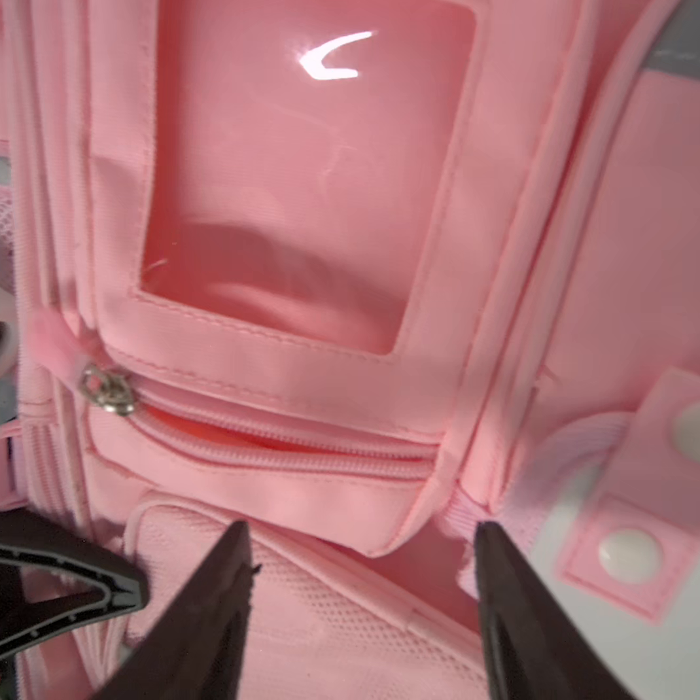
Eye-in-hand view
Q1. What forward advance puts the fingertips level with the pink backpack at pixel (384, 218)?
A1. 3.9 cm.

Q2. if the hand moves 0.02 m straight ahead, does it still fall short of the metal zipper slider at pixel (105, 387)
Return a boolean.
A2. True

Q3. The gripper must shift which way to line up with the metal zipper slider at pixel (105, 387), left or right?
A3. Left.

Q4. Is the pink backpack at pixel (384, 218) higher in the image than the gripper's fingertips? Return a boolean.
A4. True.

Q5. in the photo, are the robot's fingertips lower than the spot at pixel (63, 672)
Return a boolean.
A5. False.

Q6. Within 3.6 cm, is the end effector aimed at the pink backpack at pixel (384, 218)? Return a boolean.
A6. False

